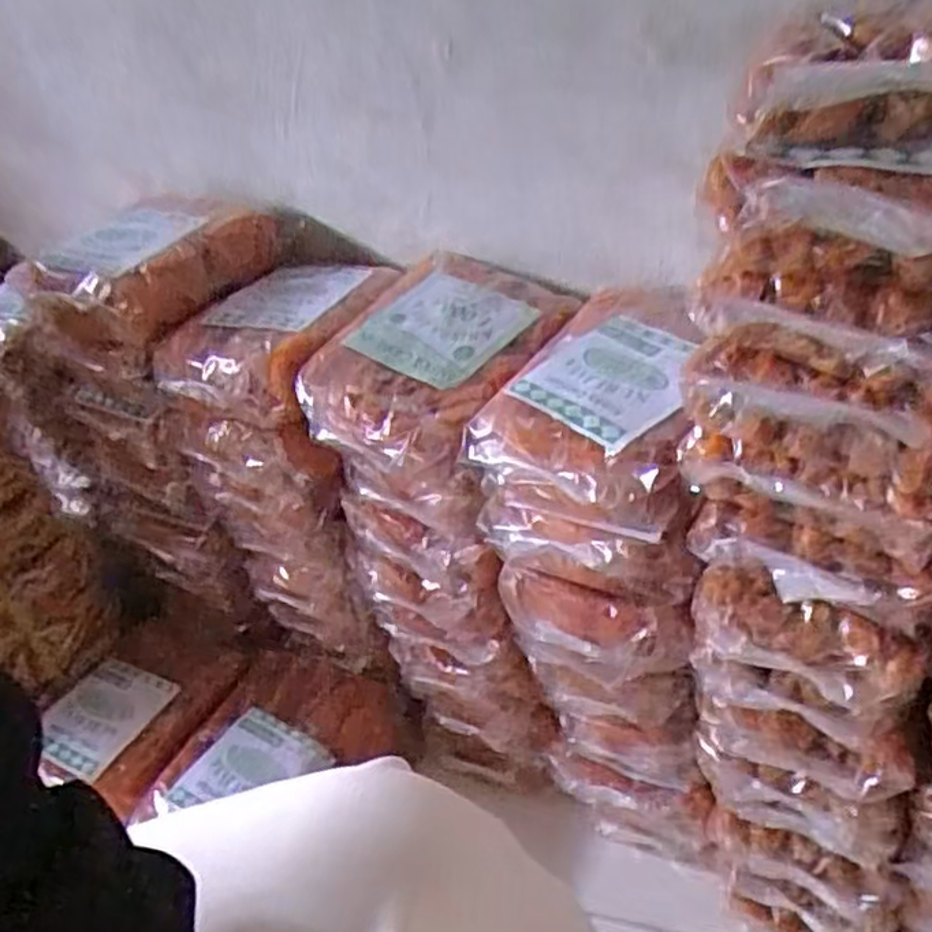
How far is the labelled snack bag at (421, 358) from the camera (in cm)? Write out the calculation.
Edges: (492, 265), (340, 452)
Actual span ≈ 16.6 cm
Span in the image = √((492 − 340)² + (452 − 265)²) = 241 px
Focal length ≈ 870 px
Distance from the camera = focal length × actual span ÷ span in the image = 870 × 16.6 ÷ 241 = 59.9 cm
